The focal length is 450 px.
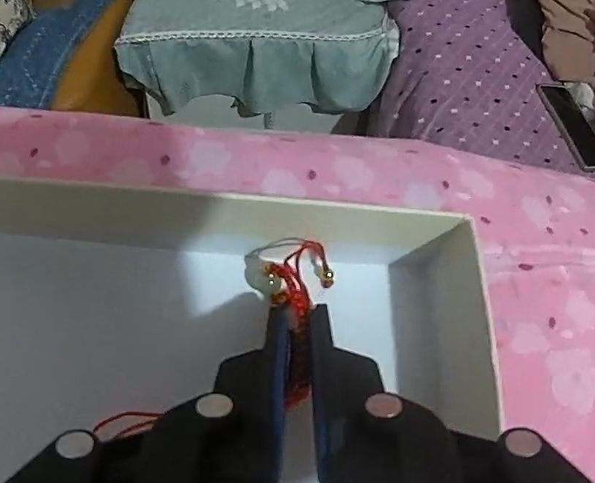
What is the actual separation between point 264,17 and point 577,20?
1.895ft

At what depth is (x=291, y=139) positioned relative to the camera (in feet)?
0.57

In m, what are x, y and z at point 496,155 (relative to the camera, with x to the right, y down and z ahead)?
(0.263, -0.109, 0.551)

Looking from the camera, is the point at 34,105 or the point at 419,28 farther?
the point at 419,28

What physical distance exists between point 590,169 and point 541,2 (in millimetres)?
350

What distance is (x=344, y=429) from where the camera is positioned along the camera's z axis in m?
0.07

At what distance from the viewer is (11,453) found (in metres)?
0.11

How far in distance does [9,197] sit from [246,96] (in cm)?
67.4

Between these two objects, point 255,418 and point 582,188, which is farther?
point 582,188

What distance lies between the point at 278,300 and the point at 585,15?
86.3 cm

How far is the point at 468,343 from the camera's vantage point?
0.12 metres

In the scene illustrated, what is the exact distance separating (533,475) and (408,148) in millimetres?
150

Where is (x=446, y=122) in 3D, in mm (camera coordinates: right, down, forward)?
(206, -160, 582)

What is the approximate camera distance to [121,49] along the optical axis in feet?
2.09

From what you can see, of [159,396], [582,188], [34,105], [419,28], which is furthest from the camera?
[419,28]

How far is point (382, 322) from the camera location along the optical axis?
0.14m

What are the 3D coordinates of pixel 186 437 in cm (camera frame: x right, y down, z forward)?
(-1.8, 3.2, 6.8)

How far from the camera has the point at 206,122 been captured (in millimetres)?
812

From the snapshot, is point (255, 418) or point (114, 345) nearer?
point (255, 418)

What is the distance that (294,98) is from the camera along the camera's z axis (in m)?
0.76

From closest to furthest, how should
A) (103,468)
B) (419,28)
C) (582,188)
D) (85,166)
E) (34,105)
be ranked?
1. (103,468)
2. (85,166)
3. (582,188)
4. (34,105)
5. (419,28)

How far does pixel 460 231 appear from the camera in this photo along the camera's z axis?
0.416ft

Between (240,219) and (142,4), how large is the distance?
71.9cm
